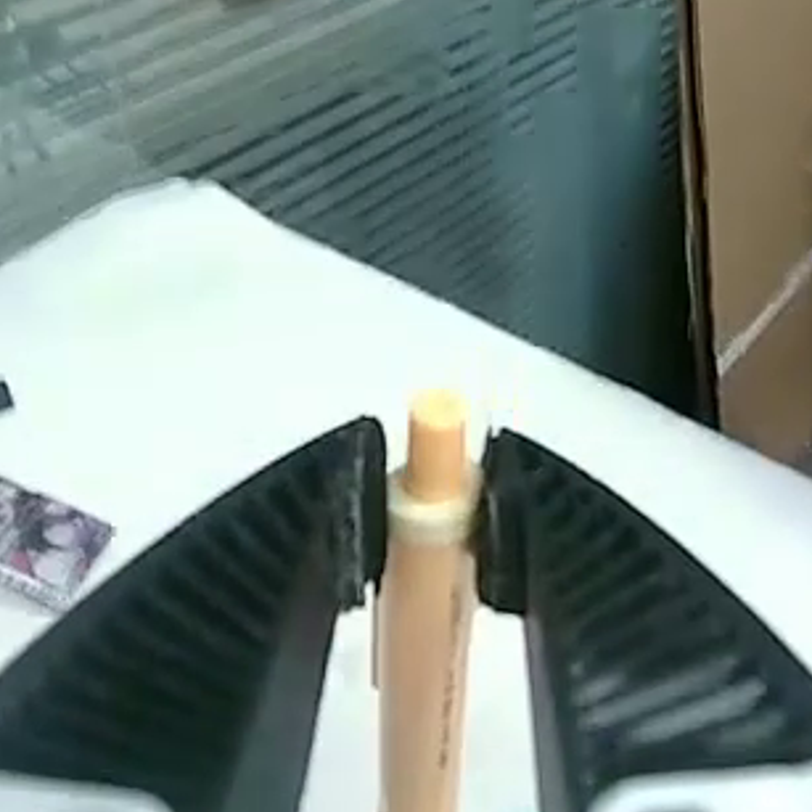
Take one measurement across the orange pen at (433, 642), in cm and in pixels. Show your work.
True size ≈ 1.1 cm
Opposite edges: (376, 641), (468, 644)
Size in pixels = √((468 − 376)² + (644 − 641)²) = 92 px
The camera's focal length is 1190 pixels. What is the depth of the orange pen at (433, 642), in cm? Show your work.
Depth = focal length × true size ÷ size in pixels = 1190 × 1.1 ÷ 92 = 14.2 cm
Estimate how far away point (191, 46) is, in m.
0.869
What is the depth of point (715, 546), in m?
0.550
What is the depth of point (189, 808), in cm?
8.0
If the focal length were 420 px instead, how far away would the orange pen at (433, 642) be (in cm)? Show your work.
Depth = focal length × true size ÷ size in pixels = 420 × 1.1 ÷ 92 = 5.0 cm
